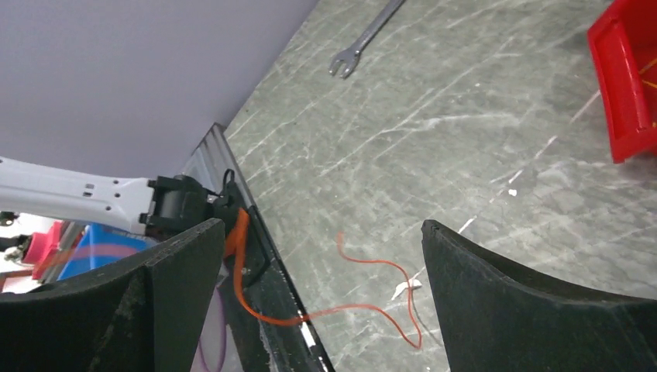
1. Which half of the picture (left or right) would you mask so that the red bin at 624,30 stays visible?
left
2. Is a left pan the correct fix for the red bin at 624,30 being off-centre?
no
